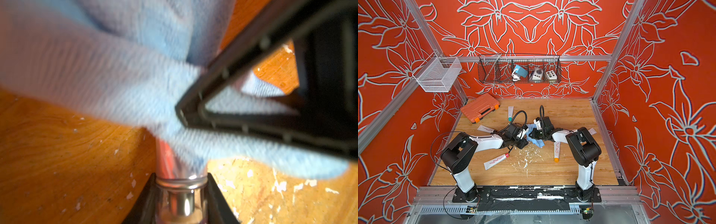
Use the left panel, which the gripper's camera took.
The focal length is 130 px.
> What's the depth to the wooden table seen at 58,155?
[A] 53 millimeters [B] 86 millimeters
B
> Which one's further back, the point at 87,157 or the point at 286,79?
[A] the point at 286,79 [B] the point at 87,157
A
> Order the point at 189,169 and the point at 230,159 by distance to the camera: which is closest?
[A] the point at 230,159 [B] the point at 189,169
B
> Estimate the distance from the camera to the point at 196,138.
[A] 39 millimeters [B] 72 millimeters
B
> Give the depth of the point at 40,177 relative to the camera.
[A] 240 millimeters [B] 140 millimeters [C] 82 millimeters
C
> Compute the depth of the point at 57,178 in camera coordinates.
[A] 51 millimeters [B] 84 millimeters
B
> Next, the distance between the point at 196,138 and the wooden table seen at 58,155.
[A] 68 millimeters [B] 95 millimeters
B
